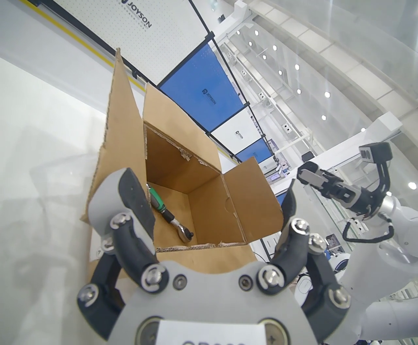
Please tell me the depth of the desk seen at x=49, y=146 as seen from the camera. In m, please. 0.28
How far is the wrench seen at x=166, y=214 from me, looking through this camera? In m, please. 0.41
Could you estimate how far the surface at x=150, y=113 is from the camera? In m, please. 0.31
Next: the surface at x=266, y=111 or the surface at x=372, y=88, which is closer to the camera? surface at x=372, y=88
